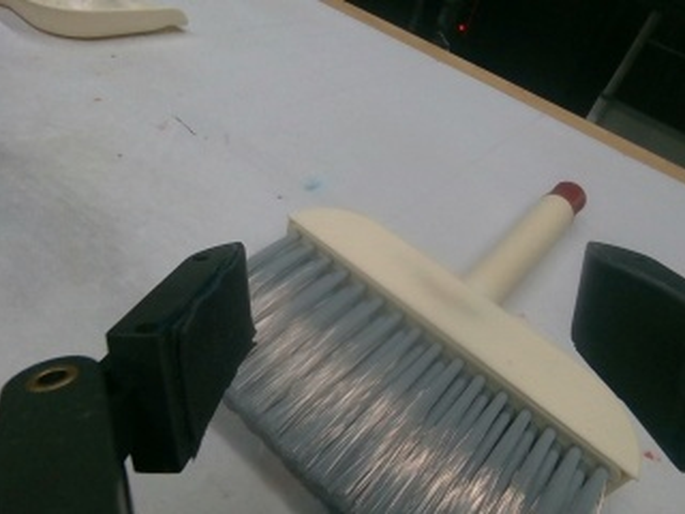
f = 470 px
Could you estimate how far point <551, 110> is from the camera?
~0.483 m
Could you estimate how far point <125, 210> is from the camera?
~0.219 m
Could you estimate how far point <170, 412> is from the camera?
~0.068 m
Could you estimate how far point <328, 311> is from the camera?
~0.171 m
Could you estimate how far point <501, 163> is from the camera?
~0.328 m
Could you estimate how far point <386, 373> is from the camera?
~0.158 m
